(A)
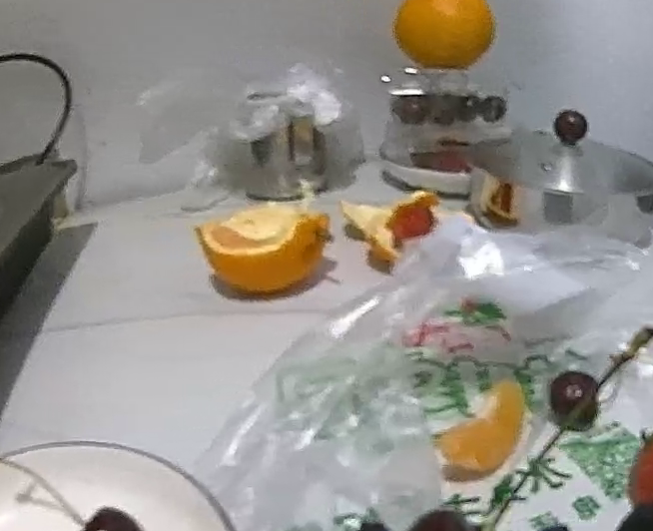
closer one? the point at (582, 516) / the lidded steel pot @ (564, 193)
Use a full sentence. Looking at the point at (582, 516) and the lidded steel pot @ (564, 193), what sits nearer the lens is the point at (582, 516).
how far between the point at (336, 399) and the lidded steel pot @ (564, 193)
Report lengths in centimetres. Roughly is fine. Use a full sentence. Between the point at (336, 399) and the lidded steel pot @ (564, 193), the distance is 25 centimetres.
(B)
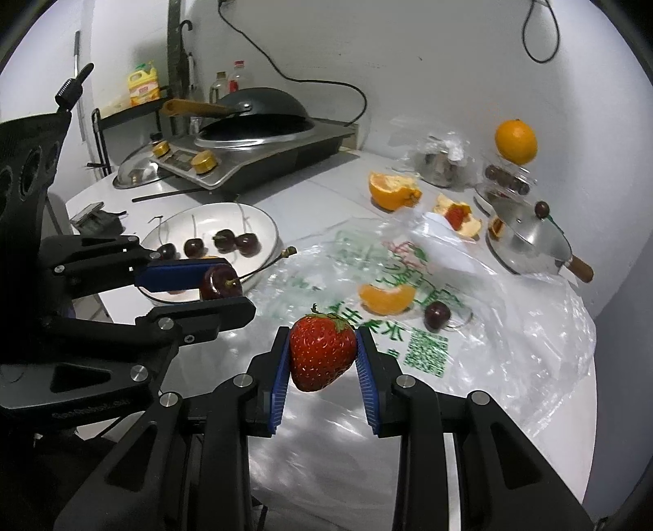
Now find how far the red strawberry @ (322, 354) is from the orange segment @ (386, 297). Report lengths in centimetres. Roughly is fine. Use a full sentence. The 3D distance between the orange segment @ (386, 297) and the red strawberry @ (322, 354) comes to 15 centimetres.
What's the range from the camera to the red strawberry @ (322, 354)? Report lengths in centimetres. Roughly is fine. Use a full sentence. The red strawberry @ (322, 354) has a depth from the camera of 10 centimetres.
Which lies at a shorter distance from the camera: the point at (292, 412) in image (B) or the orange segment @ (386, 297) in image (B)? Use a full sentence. Comparing how far the point at (292, 412) in image (B) and the orange segment @ (386, 297) in image (B) are from the camera, the nearer is the point at (292, 412) in image (B).
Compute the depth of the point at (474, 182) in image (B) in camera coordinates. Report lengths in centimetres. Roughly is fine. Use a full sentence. The distance between the lens and the point at (474, 182) in image (B) is 53 centimetres.
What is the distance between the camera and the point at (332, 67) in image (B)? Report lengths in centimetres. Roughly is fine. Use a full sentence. From where the picture was taken, the point at (332, 67) in image (B) is about 55 centimetres away.
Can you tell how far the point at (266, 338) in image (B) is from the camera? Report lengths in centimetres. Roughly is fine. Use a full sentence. Relative to the camera, the point at (266, 338) in image (B) sits at a depth of 22 centimetres.
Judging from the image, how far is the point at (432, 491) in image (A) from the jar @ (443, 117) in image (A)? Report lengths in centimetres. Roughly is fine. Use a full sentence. The 3D distance between the point at (432, 491) in image (A) and the jar @ (443, 117) in image (A) comes to 42 centimetres.
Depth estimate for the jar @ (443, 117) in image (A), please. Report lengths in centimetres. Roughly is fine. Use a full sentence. The distance from the camera to the jar @ (443, 117) in image (A) comes out to 58 centimetres.
